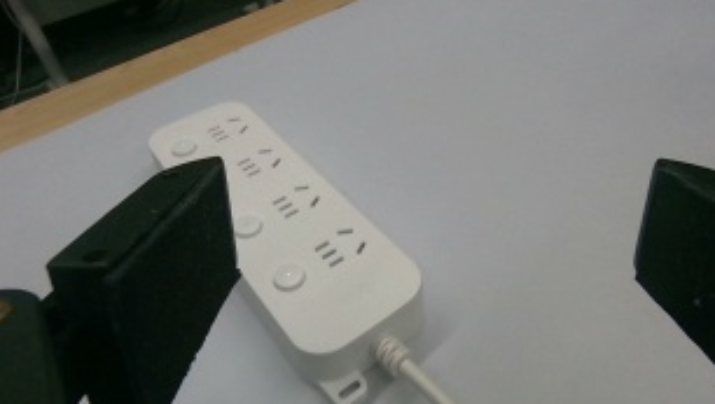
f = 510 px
Which is more close to camera, the spot at (655, 1) or the strip at pixel (283, 237)? -> the strip at pixel (283, 237)
Tell me whether the spot at (1, 164) is closer to the camera than the spot at (192, 246). True or false? -> false
The spot at (702, 302) closer than 2 inches to the lens? True or false? -> false
Depth check: is the spot at (620, 127) in front of the spot at (330, 5) from the camera's point of view? True or false? -> true
